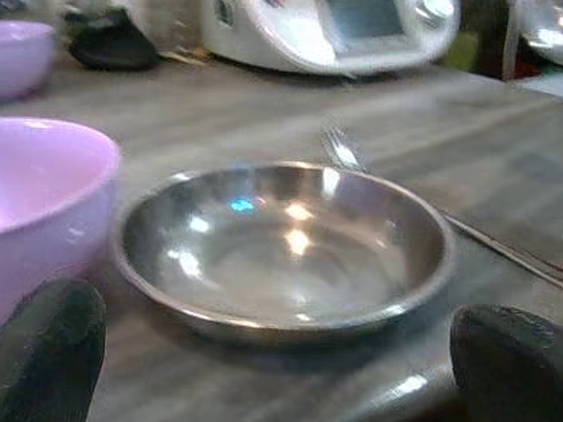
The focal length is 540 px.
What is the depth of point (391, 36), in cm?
59.2
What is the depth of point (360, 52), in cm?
57.6
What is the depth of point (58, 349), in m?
0.077
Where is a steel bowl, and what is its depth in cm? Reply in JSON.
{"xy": [282, 246], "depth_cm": 28.2}
